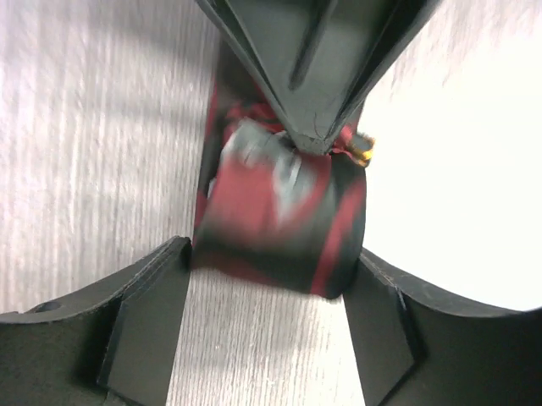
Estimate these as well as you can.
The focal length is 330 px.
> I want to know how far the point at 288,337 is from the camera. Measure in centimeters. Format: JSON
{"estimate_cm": 17.8}
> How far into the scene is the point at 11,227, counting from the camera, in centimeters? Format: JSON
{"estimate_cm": 15.4}
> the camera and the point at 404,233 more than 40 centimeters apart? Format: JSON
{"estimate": false}
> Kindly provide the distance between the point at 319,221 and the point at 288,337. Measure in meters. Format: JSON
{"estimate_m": 0.090}
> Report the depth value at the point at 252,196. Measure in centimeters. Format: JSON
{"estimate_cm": 11.8}
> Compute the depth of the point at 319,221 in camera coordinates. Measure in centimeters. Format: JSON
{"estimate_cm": 11.7}
